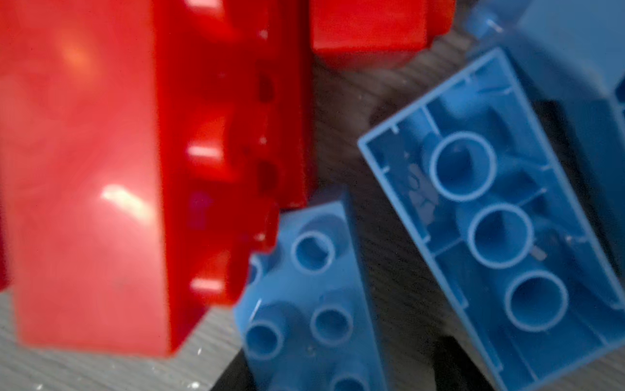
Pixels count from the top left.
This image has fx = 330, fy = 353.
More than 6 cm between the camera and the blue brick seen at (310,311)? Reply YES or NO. YES
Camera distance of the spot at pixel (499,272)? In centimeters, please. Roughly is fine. 7 cm
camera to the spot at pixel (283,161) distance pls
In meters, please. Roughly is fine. 0.07 m
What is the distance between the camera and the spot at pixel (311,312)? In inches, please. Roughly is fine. 3 in
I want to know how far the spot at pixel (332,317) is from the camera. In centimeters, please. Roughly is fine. 8 cm
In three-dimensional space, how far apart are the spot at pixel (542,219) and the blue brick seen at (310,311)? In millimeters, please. 58 mm
